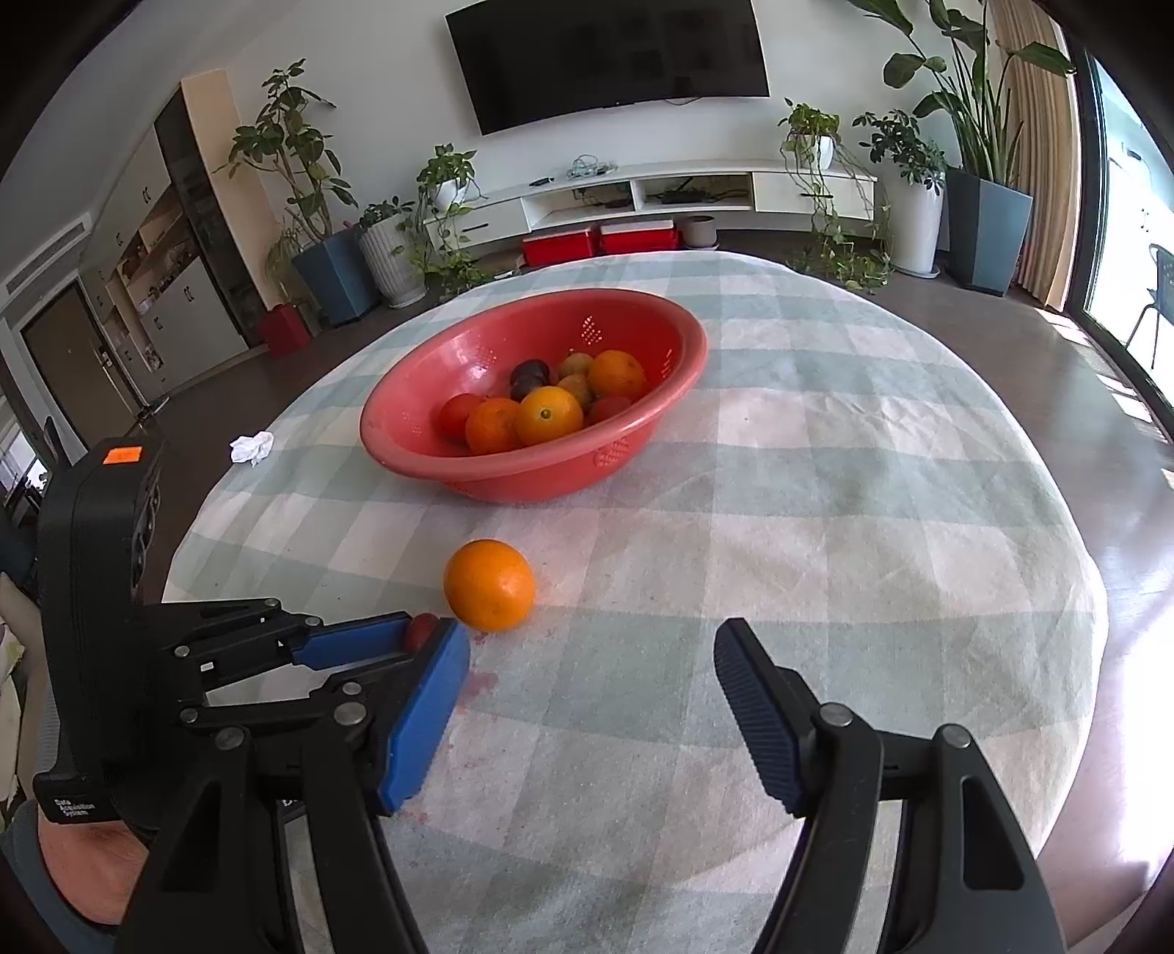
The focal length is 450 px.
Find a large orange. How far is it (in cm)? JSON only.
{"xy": [486, 574], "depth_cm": 17.2}
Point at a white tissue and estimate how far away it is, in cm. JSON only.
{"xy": [246, 448], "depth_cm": 34.1}
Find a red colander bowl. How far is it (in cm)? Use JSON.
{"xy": [475, 356], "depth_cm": 30.2}
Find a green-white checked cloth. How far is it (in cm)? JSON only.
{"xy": [841, 492], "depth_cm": 19.8}
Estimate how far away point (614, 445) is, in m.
0.197
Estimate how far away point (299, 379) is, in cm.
187.6
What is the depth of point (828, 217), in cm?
133.2
